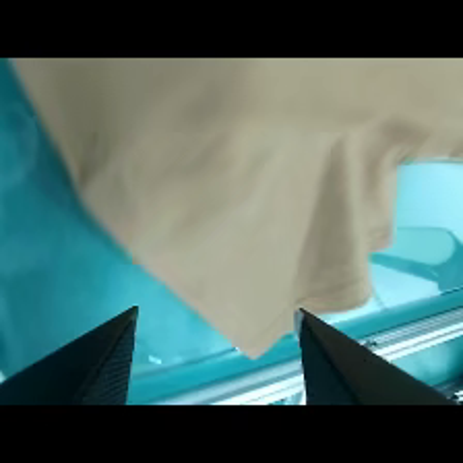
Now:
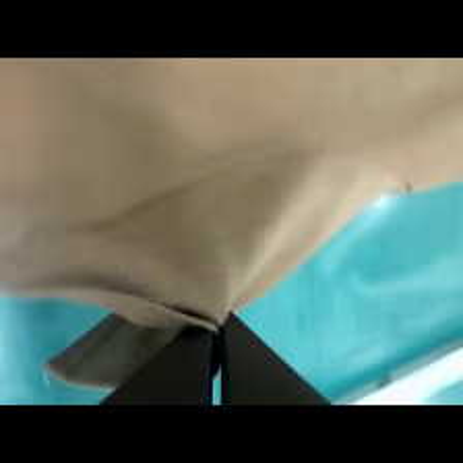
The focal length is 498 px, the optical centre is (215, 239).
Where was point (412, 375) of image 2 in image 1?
[391, 343]
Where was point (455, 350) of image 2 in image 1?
[430, 327]
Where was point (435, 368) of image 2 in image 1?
[409, 341]
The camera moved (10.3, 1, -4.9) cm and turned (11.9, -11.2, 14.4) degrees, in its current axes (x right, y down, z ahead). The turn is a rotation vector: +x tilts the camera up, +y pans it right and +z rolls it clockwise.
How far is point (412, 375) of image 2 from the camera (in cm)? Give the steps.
In image 1: (391, 343)
Lens distortion: small
Without the rotation = (391, 343) rotated by (-11.9, 11.2, -14.4) degrees = (564, 404)
Parallax in x = 564 - 412 = 152 px
Pixels from centre = 564 - 215 = 349 px
Depth = (focal length * move right - pixels from centre * move ahead) / parallax = (498 * 10.3 - 349 * (-4.9)) / 152 = (5129.4 - (-1710.1)) / 152 = 6839.5 / 152 = 45.0 cm
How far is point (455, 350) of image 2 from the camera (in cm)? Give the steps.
In image 1: (430, 327)
Lens distortion: small
Without the rotation = (430, 327) rotated by (-11.9, 11.2, -14.4) degrees = (606, 375)
Parallax in x = 606 - 455 = 151 px
Pixels from centre = 606 - 215 = 391 px
Depth = (focal length * move right - pixels from centre * move ahead) / parallax = (498 * 10.3 - 391 * (-4.9)) / 151 = (5129.4 - (-1915.9)) / 151 = 7045.3 / 151 = 46.7 cm
